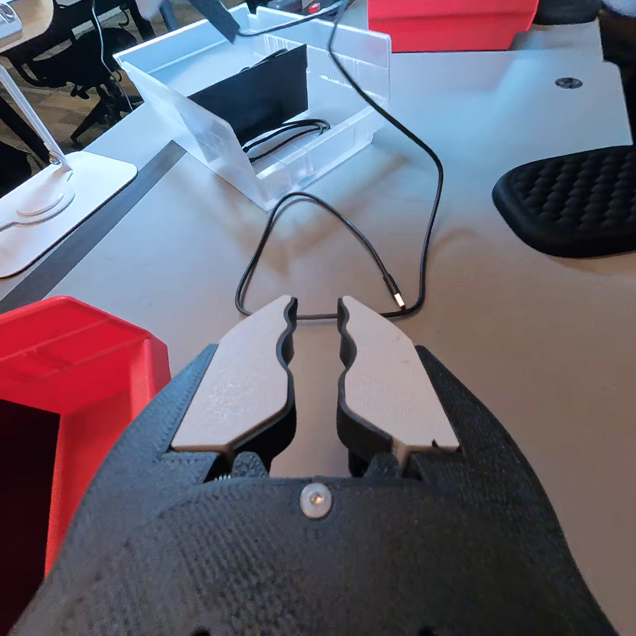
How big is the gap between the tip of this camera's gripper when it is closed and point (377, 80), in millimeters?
329

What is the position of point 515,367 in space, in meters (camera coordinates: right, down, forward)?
(0.153, 0.038, 0.207)

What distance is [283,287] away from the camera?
10.55 inches

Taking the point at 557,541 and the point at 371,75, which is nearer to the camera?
the point at 557,541

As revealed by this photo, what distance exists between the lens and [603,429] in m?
0.182

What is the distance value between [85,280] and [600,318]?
500 mm

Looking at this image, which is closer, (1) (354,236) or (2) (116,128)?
(1) (354,236)

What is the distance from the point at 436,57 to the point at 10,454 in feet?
2.523

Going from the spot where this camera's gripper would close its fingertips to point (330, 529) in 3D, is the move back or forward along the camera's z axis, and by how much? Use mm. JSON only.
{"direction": "back", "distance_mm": 98}

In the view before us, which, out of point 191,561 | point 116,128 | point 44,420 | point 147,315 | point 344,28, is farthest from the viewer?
point 116,128

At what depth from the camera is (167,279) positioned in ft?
0.944

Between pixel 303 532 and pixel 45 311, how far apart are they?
19.1 centimetres

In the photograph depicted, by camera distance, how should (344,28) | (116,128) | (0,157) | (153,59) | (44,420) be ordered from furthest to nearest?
(0,157) → (116,128) → (153,59) → (344,28) → (44,420)

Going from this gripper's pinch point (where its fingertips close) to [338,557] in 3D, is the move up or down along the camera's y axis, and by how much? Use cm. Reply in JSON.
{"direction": "down", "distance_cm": 4.8}

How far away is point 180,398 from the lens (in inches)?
2.91

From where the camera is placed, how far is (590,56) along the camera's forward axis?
442 mm

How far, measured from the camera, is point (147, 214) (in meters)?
0.344

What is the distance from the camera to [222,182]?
14.25 inches

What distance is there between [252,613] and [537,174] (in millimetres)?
390

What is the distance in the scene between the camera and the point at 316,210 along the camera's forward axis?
0.316 m

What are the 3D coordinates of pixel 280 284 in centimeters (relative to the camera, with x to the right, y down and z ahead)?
(-3.8, -3.4, 27.0)

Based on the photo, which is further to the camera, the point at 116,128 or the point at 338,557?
the point at 116,128

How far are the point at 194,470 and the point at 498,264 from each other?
0.292m

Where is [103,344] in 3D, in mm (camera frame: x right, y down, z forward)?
(-149, 19, 185)

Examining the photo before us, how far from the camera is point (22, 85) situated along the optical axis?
8.405 feet

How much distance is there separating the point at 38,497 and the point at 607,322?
445 millimetres

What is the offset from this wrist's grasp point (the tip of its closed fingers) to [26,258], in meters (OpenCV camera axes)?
(-0.351, -0.062, 0.177)
